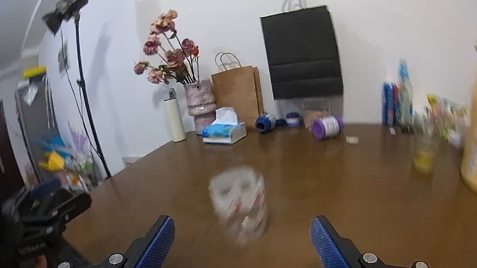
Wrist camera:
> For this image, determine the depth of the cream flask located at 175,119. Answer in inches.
33.1 in
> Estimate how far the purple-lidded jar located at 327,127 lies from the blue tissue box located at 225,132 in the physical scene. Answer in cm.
33.8 cm
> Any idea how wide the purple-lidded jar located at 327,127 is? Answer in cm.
6.8 cm
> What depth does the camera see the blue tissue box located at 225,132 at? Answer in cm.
69.3 cm
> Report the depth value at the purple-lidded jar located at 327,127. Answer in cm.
57.8 cm
